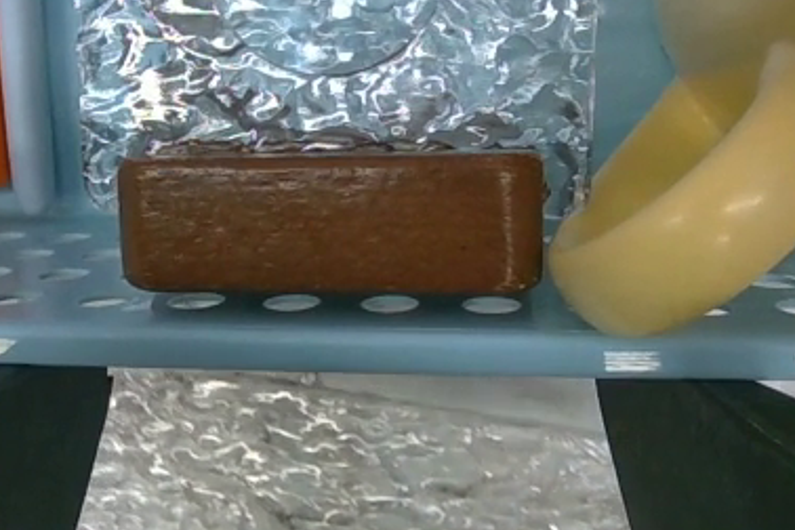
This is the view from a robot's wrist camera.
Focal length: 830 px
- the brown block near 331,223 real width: 0.018 metres
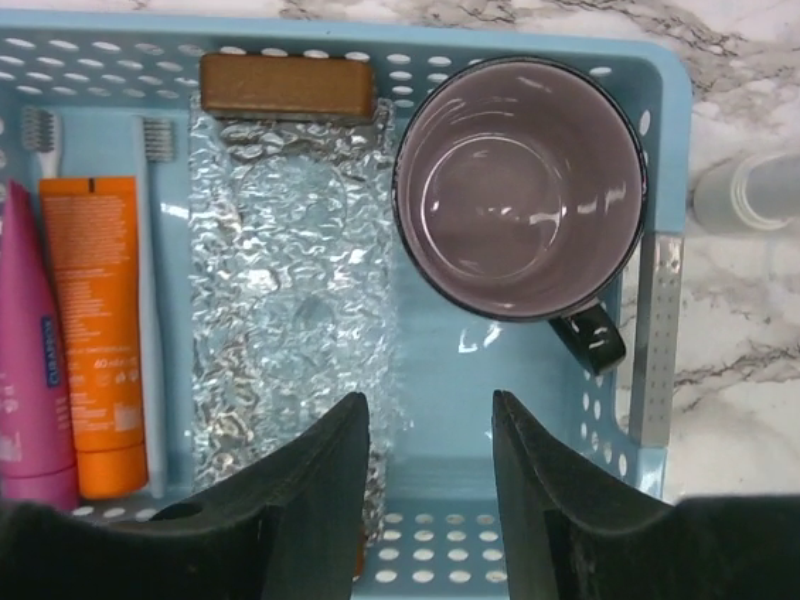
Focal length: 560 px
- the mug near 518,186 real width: 0.088 metres
